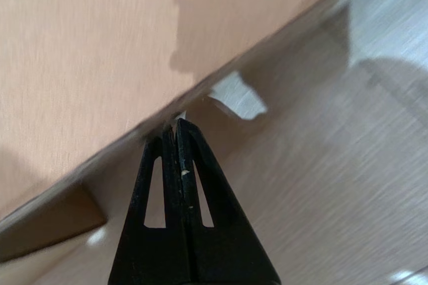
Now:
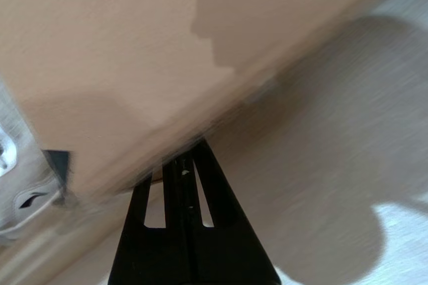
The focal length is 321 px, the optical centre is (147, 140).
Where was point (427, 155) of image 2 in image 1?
[340, 129]
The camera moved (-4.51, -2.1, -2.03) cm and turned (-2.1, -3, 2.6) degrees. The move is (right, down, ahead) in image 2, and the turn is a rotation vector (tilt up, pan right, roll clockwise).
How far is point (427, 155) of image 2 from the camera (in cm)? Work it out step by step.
Same point in image 1: (340, 129)
Lens distortion: too large to triangulate
Depth ≈ 15.3 cm
